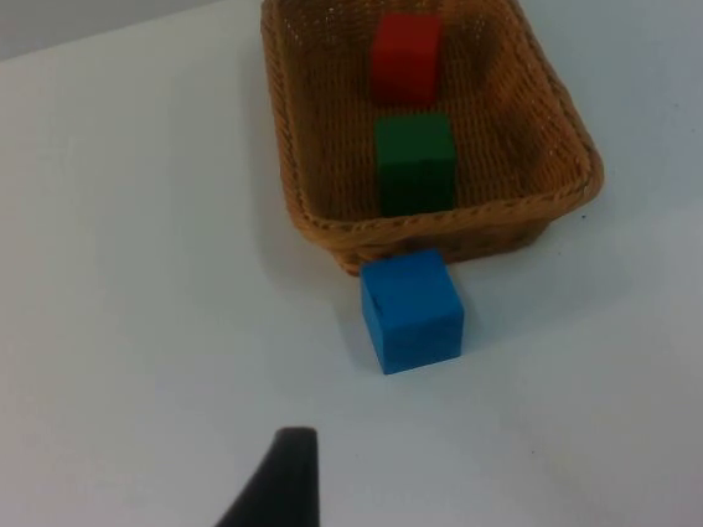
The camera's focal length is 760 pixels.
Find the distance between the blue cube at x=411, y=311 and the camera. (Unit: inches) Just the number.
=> 16.8
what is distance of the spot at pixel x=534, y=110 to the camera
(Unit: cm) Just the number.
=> 53.2
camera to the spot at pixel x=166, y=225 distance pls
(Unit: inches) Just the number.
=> 21.6
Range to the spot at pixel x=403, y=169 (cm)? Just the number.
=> 49.0
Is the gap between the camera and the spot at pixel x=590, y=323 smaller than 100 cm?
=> Yes.
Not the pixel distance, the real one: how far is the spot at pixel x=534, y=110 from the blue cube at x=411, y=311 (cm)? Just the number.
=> 19.3
